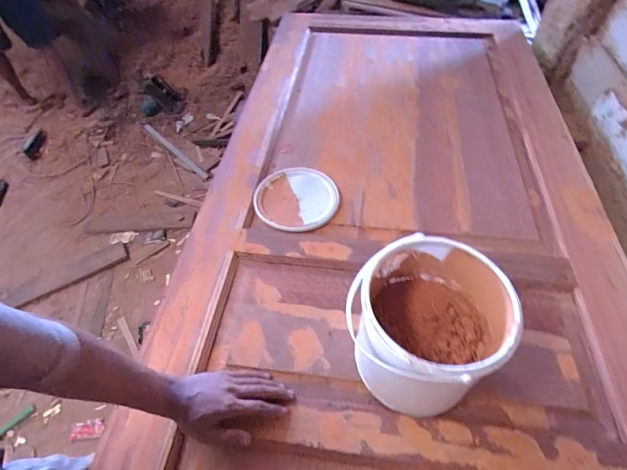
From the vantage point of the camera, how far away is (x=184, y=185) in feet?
6.80

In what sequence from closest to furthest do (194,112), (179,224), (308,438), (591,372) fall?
(308,438) < (591,372) < (179,224) < (194,112)

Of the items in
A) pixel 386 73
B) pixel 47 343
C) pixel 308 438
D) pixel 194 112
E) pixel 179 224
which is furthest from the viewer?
pixel 194 112

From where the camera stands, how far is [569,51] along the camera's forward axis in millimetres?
1148

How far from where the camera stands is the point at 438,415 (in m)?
0.54

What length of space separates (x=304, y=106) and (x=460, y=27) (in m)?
0.74

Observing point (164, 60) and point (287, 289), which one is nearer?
point (287, 289)

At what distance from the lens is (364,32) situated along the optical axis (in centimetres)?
132.8

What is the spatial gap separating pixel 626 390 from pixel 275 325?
21.13 inches

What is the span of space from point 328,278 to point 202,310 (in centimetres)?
22.8

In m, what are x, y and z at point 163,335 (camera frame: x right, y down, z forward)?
(-0.254, 0.171, 0.627)

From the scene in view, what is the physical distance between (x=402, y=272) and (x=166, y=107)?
99.31 inches

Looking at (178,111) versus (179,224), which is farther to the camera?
(178,111)

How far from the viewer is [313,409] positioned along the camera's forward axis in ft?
1.75

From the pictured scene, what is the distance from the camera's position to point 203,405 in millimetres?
505

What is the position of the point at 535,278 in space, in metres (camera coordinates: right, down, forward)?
(0.400, 0.078, 0.667)

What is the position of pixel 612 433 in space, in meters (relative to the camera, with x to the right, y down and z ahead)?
(0.411, 0.273, 0.510)

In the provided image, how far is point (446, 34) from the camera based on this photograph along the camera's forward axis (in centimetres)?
127.6

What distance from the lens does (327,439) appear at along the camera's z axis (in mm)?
511

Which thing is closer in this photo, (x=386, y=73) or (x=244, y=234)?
(x=244, y=234)

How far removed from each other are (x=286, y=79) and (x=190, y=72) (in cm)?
175.2

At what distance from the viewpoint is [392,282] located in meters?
0.57

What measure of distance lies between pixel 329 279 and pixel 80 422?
1.29 m
